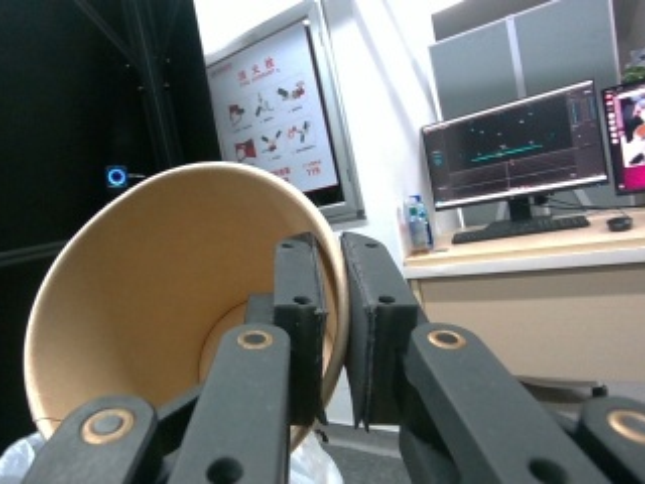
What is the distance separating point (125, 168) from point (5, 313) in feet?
2.038

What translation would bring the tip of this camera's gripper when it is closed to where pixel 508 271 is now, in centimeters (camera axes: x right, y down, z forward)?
(57.3, 8.4, 128.6)

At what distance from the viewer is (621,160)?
59.64 inches

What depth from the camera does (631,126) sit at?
1480mm

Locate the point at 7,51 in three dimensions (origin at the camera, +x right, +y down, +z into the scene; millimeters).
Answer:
(-951, -576, 1242)

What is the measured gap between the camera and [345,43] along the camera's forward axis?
148.9 cm

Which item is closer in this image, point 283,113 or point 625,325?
point 625,325

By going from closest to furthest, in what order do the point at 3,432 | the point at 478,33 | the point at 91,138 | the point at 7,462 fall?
the point at 7,462, the point at 3,432, the point at 91,138, the point at 478,33

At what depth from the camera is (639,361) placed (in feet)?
4.191

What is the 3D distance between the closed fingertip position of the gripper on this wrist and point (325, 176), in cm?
152.3

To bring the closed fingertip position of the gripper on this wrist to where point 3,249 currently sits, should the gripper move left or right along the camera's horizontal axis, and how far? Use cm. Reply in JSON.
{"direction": "left", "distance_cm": 92.7}

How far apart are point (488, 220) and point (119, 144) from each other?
1664 mm

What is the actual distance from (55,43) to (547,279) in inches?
67.60

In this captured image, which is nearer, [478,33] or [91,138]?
[91,138]

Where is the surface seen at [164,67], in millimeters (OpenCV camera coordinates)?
(-584, -644, 1571)

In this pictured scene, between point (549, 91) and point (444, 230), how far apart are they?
667 mm

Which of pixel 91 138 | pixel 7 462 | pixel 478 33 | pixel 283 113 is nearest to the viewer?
pixel 7 462

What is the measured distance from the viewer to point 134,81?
1594mm

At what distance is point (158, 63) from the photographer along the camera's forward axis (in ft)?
5.112

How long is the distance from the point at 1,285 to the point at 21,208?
0.768 feet

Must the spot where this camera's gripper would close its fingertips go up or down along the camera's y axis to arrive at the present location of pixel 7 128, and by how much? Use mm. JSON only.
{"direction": "up", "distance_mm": 347}

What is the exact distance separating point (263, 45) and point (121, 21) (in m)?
0.515

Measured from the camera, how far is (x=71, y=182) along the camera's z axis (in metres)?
1.384

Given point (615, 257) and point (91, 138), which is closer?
point (615, 257)

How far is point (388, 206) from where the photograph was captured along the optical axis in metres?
1.544

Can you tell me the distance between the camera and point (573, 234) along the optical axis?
142.1cm

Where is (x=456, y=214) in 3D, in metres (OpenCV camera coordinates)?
(0.635, -0.130, 2.146)
